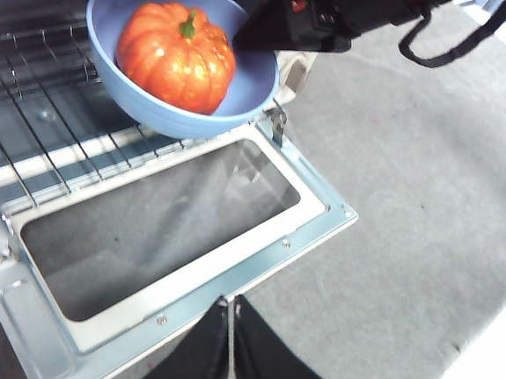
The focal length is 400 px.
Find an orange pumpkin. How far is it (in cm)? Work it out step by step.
Position in the image: (173, 52)
Opposite edges: (125, 26), (231, 79)
Size in pixels = √((231 - 125)² + (79 - 26)²) = 119 px
Actual size ≈ 8.2 cm
Distance = focal length · actual size / size in pixels = 400 · 8.2 / 119 = 27.6 cm
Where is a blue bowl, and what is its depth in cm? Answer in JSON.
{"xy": [253, 85], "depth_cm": 33.2}
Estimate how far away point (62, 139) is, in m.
0.366
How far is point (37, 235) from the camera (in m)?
0.325
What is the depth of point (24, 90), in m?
0.379
